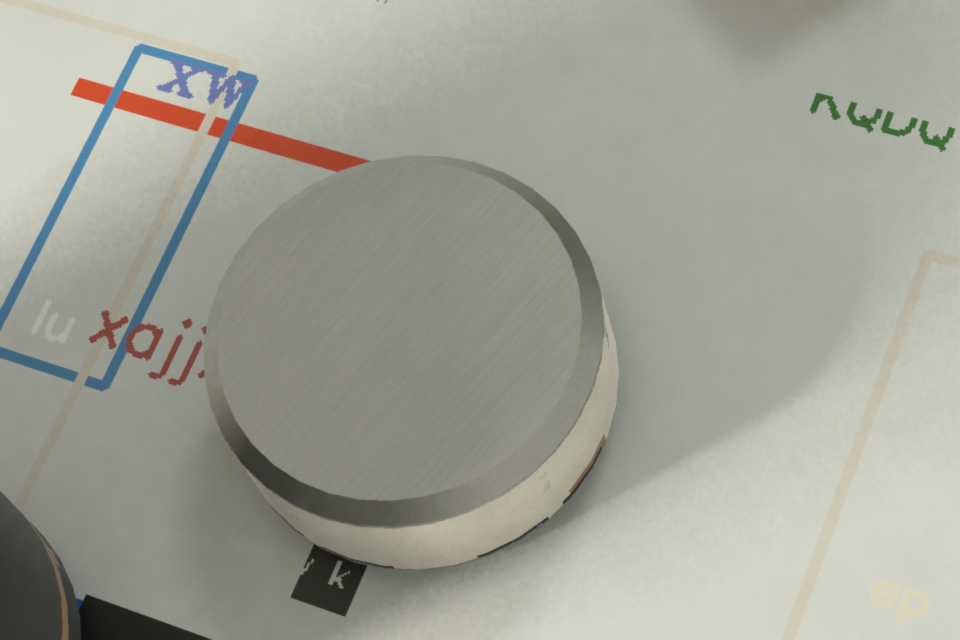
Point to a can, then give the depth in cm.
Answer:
(413, 362), 49.6 cm

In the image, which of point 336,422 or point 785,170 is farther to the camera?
point 785,170

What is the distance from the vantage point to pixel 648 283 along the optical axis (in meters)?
0.533

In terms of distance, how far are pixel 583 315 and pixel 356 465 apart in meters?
0.056

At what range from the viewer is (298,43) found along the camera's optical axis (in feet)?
1.888

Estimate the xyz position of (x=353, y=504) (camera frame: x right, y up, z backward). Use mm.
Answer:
(-25, -37, -485)

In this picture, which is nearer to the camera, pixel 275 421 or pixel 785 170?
pixel 275 421

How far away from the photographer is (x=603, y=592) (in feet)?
1.656

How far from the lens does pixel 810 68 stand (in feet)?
1.802

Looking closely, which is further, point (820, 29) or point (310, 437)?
point (820, 29)

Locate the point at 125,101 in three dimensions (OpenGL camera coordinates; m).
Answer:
(-0.085, 0.052, -0.577)

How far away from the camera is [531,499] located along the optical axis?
0.495 m

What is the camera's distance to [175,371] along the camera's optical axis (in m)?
0.544

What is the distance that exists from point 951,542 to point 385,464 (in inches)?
4.63

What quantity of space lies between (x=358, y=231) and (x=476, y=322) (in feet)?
0.113

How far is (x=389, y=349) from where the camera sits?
0.498m

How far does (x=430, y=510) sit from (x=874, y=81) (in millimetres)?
148

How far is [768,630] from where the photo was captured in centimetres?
49.5
